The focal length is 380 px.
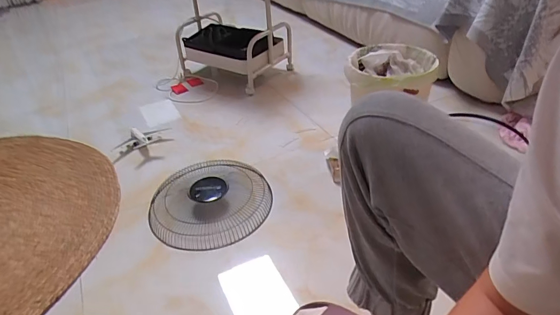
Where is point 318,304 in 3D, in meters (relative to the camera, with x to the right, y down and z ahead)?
(0.073, 0.281, 0.731)

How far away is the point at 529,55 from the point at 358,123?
917 millimetres

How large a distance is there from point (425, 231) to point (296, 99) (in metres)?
1.147

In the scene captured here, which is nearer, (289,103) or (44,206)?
(44,206)

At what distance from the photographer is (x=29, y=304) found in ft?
2.650

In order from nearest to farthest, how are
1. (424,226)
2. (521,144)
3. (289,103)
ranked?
(424,226) < (521,144) < (289,103)

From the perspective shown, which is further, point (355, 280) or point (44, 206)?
point (44, 206)

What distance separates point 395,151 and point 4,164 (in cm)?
129.9

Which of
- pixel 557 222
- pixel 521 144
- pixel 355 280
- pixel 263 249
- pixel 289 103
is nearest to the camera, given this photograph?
pixel 557 222

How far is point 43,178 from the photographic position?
1.149 metres

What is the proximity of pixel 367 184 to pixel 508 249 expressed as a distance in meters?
0.170

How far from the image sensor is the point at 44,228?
3.234ft

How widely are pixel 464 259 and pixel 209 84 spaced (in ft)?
4.582

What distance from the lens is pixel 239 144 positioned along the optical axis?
4.069 feet

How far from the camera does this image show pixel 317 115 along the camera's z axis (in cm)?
139.3

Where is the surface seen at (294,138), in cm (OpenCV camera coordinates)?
(4.8, -6.4, 125.6)

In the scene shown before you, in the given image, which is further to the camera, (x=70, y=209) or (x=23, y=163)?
(x=23, y=163)

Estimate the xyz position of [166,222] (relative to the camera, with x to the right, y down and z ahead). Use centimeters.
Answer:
(-27.9, 16.0, 94.0)

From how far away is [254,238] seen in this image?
2.965 feet

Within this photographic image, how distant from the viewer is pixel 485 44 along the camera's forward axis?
111.8 cm

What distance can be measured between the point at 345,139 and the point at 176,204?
0.634 meters

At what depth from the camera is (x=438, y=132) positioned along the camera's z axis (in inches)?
16.54

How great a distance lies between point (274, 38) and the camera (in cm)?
147.3
